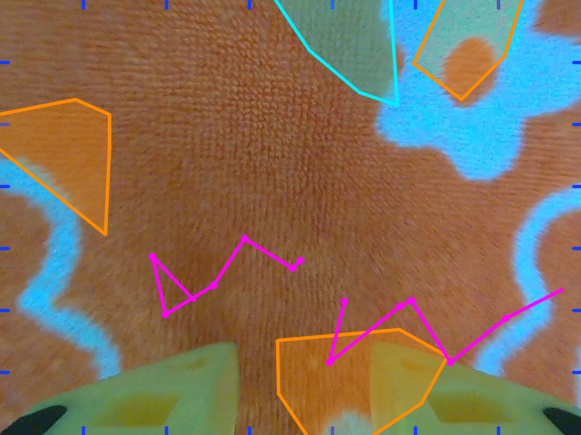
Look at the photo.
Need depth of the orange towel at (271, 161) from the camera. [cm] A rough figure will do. 9
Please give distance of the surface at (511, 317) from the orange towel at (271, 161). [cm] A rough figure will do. 7
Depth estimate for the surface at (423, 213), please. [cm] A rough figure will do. 10
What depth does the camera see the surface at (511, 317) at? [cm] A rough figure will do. 11
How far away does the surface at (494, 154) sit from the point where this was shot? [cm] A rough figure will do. 10
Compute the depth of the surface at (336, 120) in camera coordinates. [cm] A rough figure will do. 9
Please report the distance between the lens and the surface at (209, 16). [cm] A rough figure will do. 8
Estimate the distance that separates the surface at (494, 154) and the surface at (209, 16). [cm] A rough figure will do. 7
